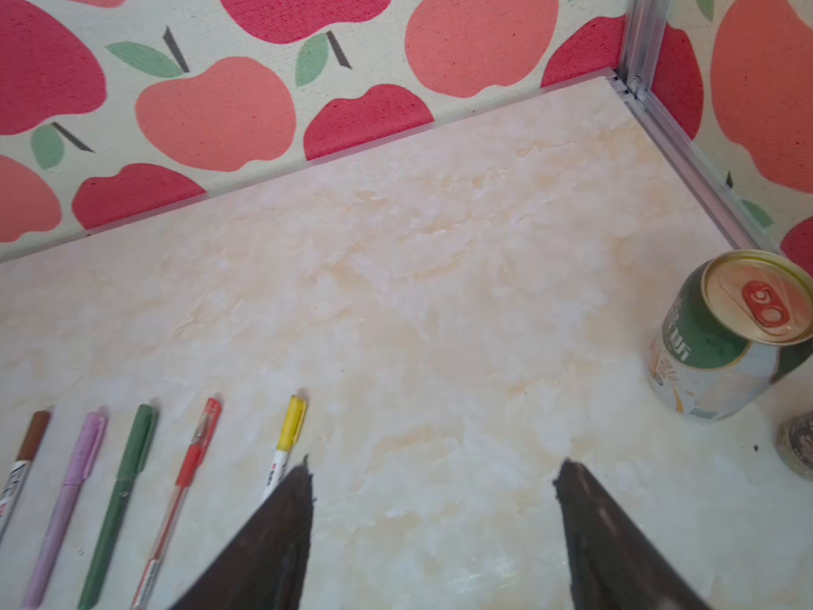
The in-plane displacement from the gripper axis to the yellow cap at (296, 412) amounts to 115 mm left and 175 mm down.
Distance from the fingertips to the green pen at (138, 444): 379 mm.
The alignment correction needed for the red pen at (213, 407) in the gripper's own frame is 197 mm left and 186 mm down.
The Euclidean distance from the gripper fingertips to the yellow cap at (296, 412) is 281 mm.
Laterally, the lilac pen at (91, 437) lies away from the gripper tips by 313 mm left.
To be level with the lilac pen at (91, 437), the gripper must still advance 199 mm.
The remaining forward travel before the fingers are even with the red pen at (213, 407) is 204 mm.
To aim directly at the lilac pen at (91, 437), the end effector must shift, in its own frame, down.
